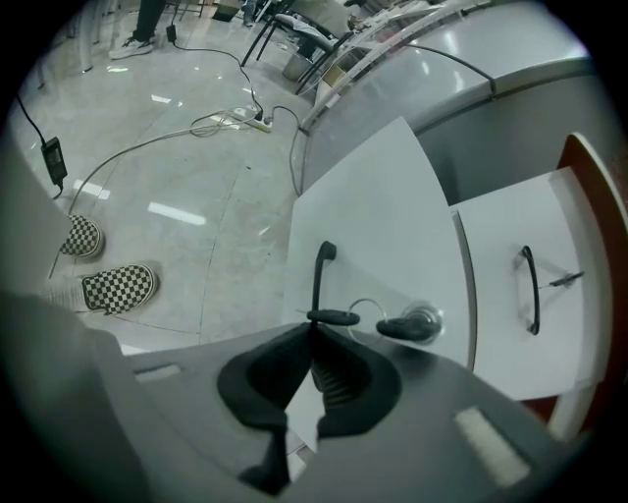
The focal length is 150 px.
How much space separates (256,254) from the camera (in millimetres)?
461

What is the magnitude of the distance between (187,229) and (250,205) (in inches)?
8.49

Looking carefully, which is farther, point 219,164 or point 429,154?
point 219,164

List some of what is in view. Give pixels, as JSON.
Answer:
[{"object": "handle", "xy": [317, 280]}]

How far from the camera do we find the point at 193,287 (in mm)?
332

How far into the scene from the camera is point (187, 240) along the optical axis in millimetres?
343

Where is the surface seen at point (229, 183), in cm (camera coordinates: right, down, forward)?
(-30.0, -23.7, 44.4)

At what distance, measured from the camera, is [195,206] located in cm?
36.8

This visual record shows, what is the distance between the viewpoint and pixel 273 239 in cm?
50.7

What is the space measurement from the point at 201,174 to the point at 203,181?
2.9cm

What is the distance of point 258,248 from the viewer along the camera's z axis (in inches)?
18.49

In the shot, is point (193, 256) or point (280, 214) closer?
point (193, 256)

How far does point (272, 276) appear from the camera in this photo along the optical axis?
478mm

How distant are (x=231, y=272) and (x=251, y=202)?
0.814ft

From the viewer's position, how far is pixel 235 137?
0.481 m

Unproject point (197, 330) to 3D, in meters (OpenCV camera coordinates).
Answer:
(-0.322, 0.213, 0.313)

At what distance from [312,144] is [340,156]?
13.01 inches

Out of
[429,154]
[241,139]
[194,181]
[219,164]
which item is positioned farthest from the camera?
[241,139]
